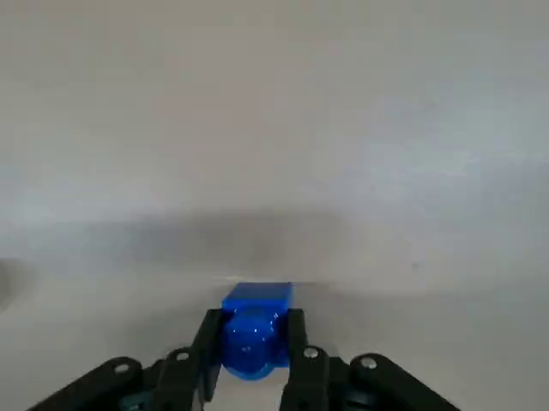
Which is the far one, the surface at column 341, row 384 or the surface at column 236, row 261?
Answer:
The surface at column 236, row 261
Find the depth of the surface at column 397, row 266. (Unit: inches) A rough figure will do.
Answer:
7 in
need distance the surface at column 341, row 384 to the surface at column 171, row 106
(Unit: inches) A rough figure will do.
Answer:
6 in
